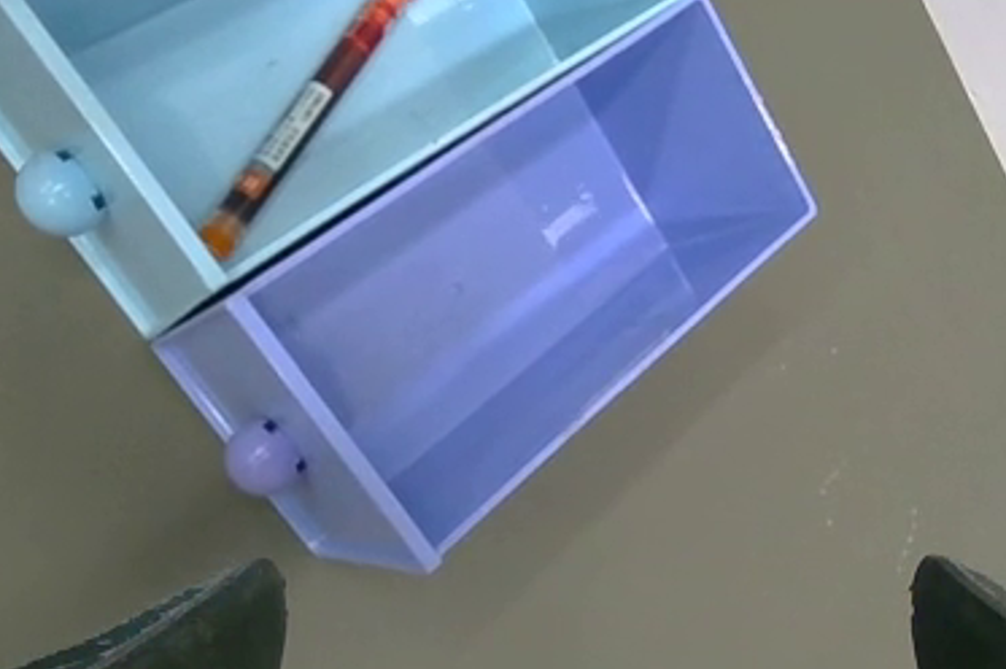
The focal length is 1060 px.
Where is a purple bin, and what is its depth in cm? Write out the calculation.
Position in the image: (392, 379)
Opposite edges: (244, 487), (780, 139)
Apparent size = √((780 − 244)² + (487 − 139)²) = 639 px
True size ≈ 18.0 cm
Depth = focal length × true size ÷ apparent size = 1060 × 18.0 ÷ 639 = 29.9 cm
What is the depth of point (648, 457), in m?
0.37
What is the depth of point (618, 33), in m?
0.29
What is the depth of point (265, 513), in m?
0.29
